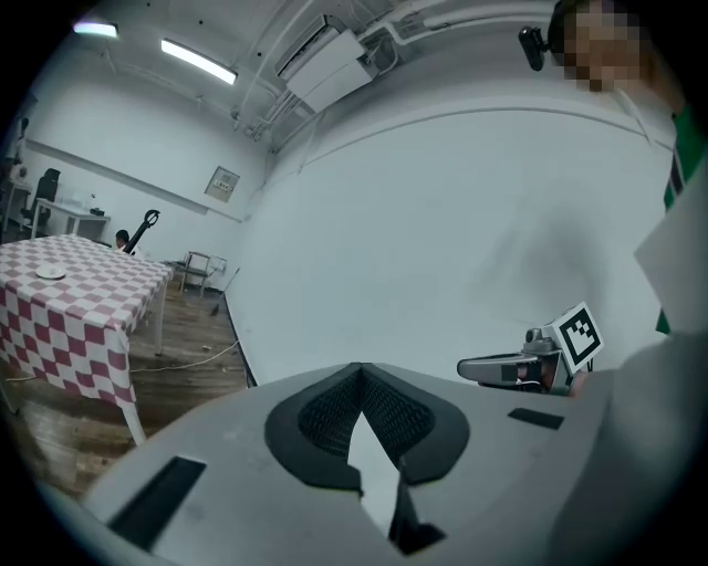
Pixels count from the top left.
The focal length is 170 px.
How far off is pixel (436, 238) from whoever took this picture? Answer in a sentence.
It's roughly 55.5 cm from the lens.
How far off is pixel (230, 216) from whoever took this picture? Answer in a sentence.
It's roughly 247.8 cm from the lens.
How far off is pixel (279, 154) from whoever took this picture? Answer in a sentence.
It's roughly 263.7 cm from the lens.
How far off is pixel (346, 201) from whoever took this picture? Answer in a sentence.
It's roughly 92.9 cm from the lens.
How far off is pixel (396, 359) from whoever took this picture? Answer in a sentence.
It's roughly 54.2 cm from the lens.
How far off is pixel (394, 230) from whoever took this picture? Answer in a sentence.
It's roughly 67.7 cm from the lens.
